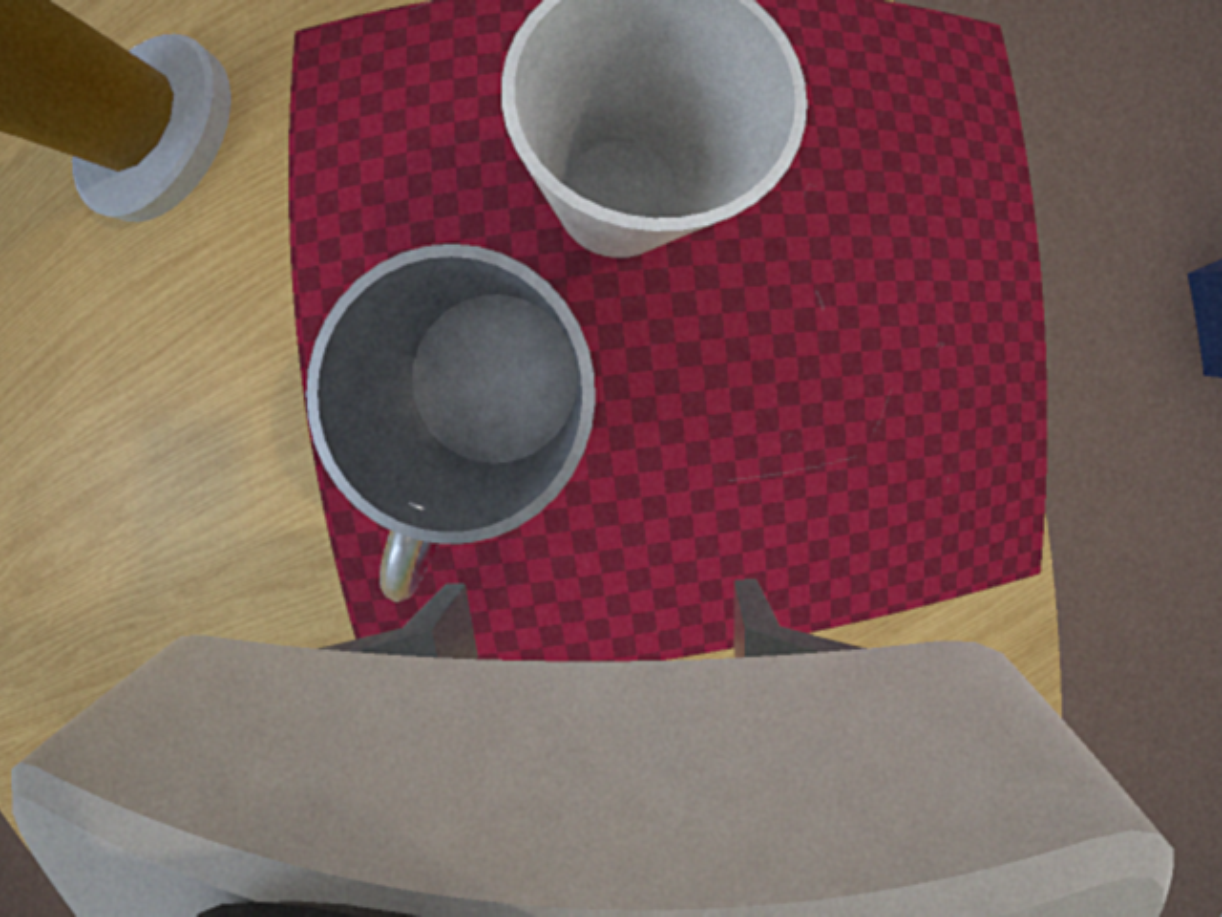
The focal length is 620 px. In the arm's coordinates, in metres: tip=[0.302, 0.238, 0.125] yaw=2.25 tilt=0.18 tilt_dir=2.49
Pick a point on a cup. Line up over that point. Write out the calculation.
Cup: at (652, 113)
Where the gripper would land: (585, 506)
Offset right in the image ≈ 0.028 m
Offset up in the image ≈ 0.153 m
Image right, in the arm's axes = (cos(yaw), sin(yaw)) = (cos(2.25), sin(2.25)) = (-0.628, 0.778)
Image up, in the arm's axes = (-sin(yaw), cos(yaw)) = (-0.778, -0.628)
Move = offset right · image right + offset up · image up = 0.028 · (-0.628, 0.778) + 0.153 · (-0.778, -0.628) = (-0.137, -0.074) m
Target = tip + move = (0.302, 0.238) + (-0.137, -0.074) = (0.165, 0.164) m
Length of the move = √((-0.137)² + (-0.074)²) = 0.156 m
Already lined up (within 0.02 m)? 0.156 ≥ 0.02, so no
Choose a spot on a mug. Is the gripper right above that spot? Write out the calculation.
Mug: at (449, 400)
Where the gripper would land: (585, 506)
Offset right in the image ≈ -0.054 m
Offset up in the image ≈ 0.048 m
Image right, in the arm's axes = (cos(yaw), sin(yaw)) = (cos(2.25), sin(2.25)) = (-0.628, 0.778)
Image up, in the arm's axes = (-sin(yaw), cos(yaw)) = (-0.778, -0.628)
Move = offset right · image right + offset up · image up = -0.054 · (-0.628, 0.778) + 0.048 · (-0.778, -0.628) = (-0.003, -0.072) m
Target = tip + move = (0.302, 0.238) + (-0.003, -0.072) = (0.299, 0.166) m
Length of the move = √((-0.003)² + (-0.072)²) = 0.072 m
Lined up (within 0.02 m)? 0.072 ≥ 0.02, so no
